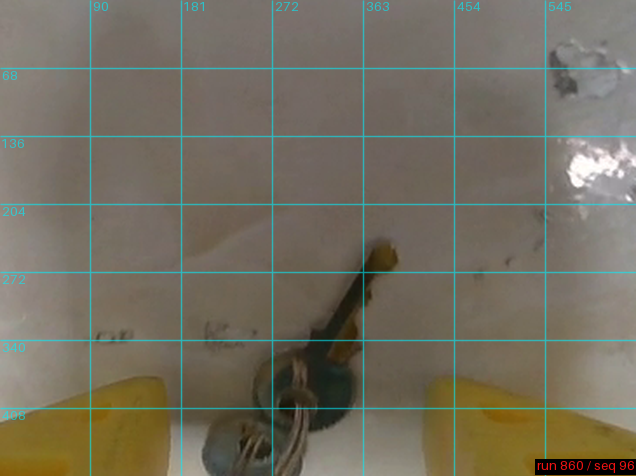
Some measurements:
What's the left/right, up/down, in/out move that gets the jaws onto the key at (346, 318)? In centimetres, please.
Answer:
right by 0.6 centimetres, up by 1.4 centimetres, forward by 0.2 centimetres
